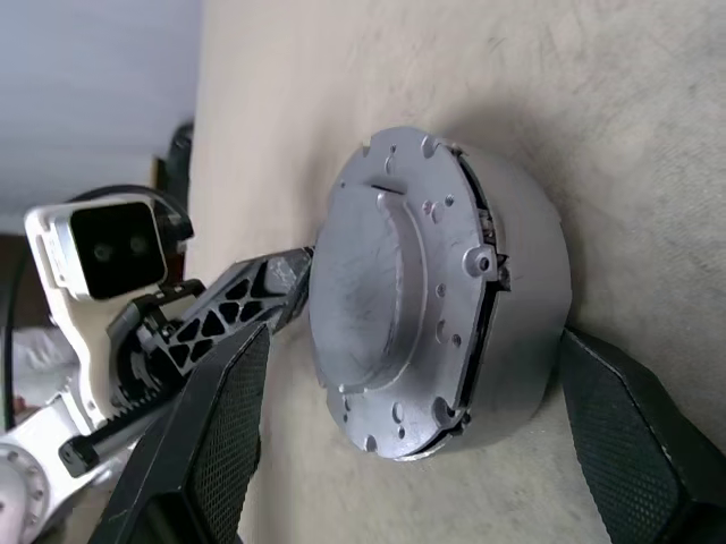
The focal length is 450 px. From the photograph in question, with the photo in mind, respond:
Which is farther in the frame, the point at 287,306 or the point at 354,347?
the point at 287,306

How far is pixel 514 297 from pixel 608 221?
1.13 inches

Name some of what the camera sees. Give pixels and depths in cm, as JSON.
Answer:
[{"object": "flat grey disc lid", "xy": [390, 300], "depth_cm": 10.1}]

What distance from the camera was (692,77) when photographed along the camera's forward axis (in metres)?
0.084

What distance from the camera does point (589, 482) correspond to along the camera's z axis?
82mm

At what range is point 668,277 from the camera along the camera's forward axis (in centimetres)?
8.6

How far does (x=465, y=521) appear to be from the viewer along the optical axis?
0.125 meters

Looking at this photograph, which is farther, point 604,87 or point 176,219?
point 176,219

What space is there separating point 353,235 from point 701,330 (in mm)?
79

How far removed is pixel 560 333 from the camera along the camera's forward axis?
97 millimetres

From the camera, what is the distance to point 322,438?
208mm

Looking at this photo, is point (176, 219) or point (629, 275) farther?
point (176, 219)

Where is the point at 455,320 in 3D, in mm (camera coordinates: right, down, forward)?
(20, 10, 90)

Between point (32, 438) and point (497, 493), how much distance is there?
238 millimetres

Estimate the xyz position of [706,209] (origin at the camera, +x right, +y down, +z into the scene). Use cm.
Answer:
(6.3, -1.2, 8.1)

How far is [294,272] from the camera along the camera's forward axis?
161mm

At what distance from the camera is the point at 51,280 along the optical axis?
17.7 cm

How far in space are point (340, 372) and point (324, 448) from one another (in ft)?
0.328
